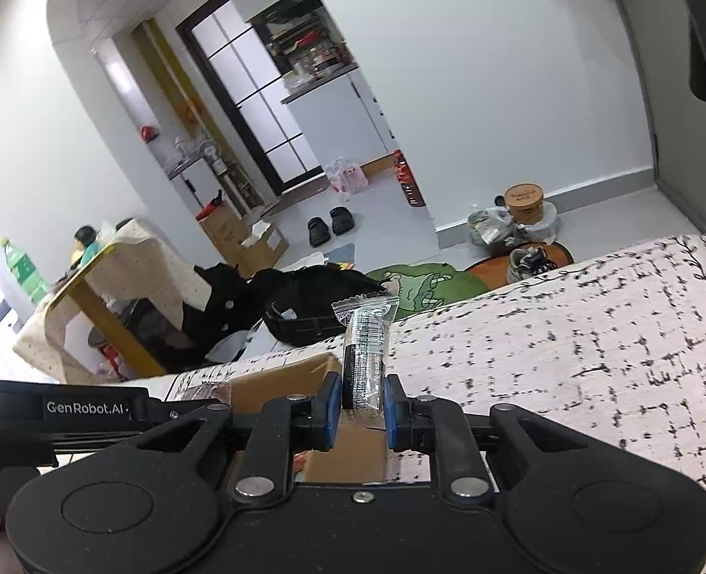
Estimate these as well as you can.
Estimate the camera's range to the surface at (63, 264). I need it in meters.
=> 1.521 meters
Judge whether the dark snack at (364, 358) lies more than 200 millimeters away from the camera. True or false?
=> false
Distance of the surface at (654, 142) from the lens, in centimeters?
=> 86.4 centimeters
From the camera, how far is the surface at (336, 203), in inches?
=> 89.8 inches
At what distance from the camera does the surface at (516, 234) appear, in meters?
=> 1.068 meters
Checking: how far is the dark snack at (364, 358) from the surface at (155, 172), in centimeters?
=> 179.9 centimeters
